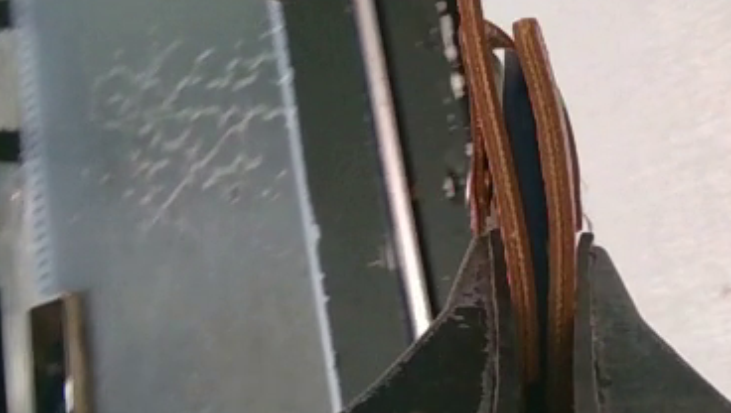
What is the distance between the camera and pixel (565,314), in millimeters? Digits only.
105
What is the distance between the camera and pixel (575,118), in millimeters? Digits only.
330
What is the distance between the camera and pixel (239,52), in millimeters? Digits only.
520
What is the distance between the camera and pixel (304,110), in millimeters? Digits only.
466
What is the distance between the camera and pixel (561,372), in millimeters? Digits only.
93
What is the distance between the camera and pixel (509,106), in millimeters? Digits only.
116
